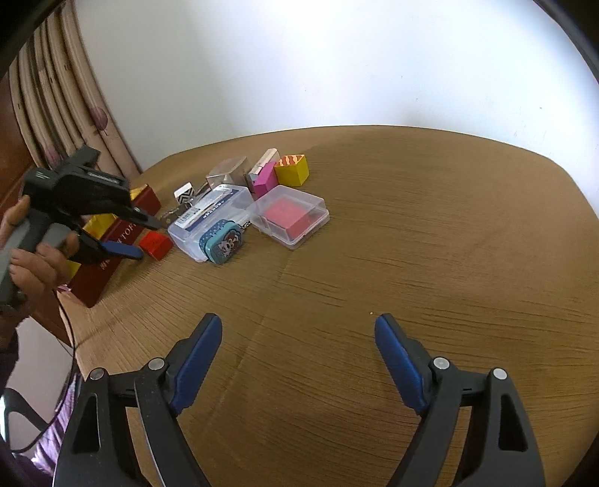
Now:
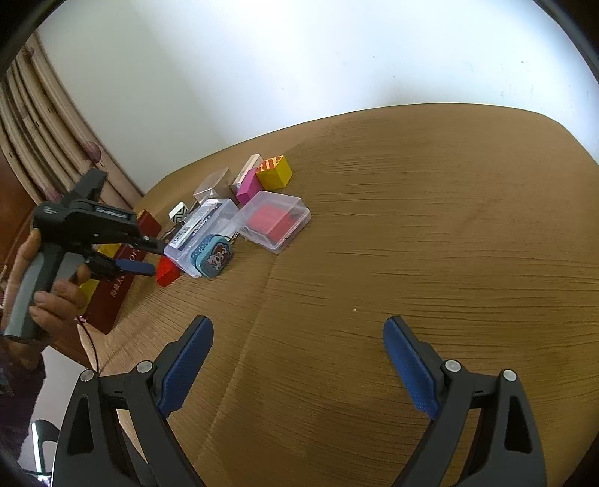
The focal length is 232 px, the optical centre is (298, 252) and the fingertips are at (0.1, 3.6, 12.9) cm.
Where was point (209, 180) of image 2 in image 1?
[224, 166]
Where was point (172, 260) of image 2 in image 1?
[176, 240]
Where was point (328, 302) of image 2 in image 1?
[344, 304]
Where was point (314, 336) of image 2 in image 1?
[329, 335]
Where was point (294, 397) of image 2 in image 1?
[302, 393]
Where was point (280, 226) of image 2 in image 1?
[299, 223]
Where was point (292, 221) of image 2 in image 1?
[311, 220]
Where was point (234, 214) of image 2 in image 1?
[249, 204]
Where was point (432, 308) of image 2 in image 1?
[441, 319]
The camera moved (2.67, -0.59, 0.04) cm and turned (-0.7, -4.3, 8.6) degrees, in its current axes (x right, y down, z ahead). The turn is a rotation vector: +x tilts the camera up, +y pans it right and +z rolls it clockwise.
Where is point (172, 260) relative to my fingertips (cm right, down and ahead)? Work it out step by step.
Same point in image 1: (176, 240)
Lens distortion: too large to triangulate
Estimated depth ≈ 21.7 cm
Right of the camera ≈ -13.2 cm
Down from the camera ≈ 0.9 cm
Offset = (right, down, depth) - fingertips = (-13.2, 0.9, 21.7) - (0.1, 3.6, 12.9) = (-13.3, -2.7, 8.8) cm
Between the fingers? no
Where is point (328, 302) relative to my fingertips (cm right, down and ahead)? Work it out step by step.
Same point in image 1: (344, 304)
Lens distortion: small
Corrected for the turn = (344, 304) rotated by (0.7, 4.3, -8.6) degrees = (369, 293)
Shift in x = 369 - 328 = 41 px
Pixels from centre = 369 - 298 = 71 px
Depth = (focal length · move right - pixels from centre · move ahead) / shift = (232 · 2.67 - 71 · 0.04) / 41 = (619.44 - 2.84) / 41 = 616.6 / 41 = 15.0 cm
Right of the camera ≈ 2.0 cm
Down from the camera ≈ 3.4 cm
Offset = (right, down, depth) - fingertips = (2.0, 3.4, 15.0) - (0.1, 3.6, 12.9) = (1.9, -0.2, 2.1) cm
Between the fingers? no
